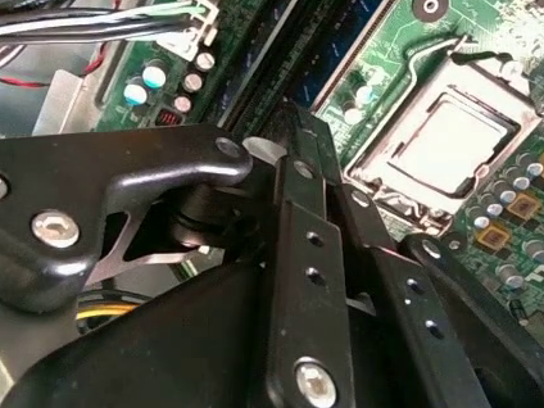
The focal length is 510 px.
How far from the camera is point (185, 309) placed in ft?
0.254

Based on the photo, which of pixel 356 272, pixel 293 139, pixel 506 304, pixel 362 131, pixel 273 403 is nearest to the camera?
pixel 273 403

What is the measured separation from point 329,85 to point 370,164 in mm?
43

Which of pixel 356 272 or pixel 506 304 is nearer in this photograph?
pixel 356 272

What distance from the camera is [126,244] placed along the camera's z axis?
102mm

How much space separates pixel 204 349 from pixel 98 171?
1.46 inches

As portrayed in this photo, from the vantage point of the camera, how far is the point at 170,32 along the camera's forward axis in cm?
13.7

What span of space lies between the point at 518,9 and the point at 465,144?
0.163 ft

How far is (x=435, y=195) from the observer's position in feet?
0.665

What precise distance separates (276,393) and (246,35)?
0.414 feet

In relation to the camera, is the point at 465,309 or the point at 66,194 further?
the point at 465,309

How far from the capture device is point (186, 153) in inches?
4.20

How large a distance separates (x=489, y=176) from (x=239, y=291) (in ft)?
0.475

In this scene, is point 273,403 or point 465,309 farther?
point 465,309

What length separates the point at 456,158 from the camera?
19.3cm

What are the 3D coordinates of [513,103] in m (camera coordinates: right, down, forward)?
(0.087, -0.036, 0.182)

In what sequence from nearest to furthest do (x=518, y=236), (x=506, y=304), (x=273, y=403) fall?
1. (x=273, y=403)
2. (x=518, y=236)
3. (x=506, y=304)

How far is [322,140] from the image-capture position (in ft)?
0.492

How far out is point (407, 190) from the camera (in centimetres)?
20.2

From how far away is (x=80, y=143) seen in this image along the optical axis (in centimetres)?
9.2

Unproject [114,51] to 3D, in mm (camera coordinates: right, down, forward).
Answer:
(-56, -54, 177)

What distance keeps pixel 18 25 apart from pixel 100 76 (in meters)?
0.073

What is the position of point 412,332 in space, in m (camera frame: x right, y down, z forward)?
(0.023, 0.021, 0.085)
